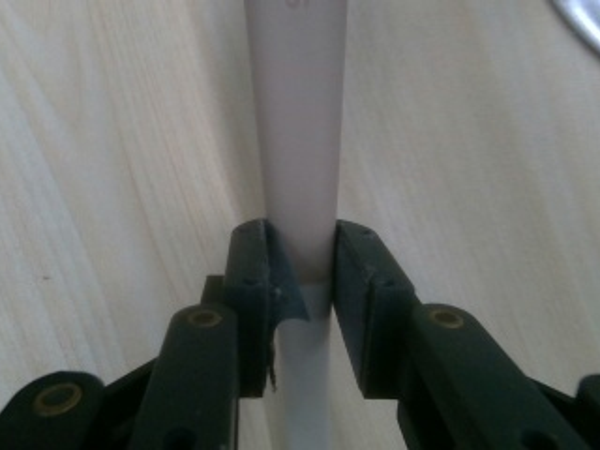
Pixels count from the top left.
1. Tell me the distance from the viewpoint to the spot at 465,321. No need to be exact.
Somewhere near 7 cm.
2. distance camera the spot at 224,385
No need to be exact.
Depth: 6 cm.
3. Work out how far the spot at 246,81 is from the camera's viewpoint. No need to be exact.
12 cm from the camera.
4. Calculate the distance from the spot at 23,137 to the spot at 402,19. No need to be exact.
That's roughly 12 cm.
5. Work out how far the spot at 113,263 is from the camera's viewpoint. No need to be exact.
12 cm, roughly.
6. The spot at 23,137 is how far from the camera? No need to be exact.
11 cm.
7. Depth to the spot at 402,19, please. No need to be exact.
Approximately 13 cm.
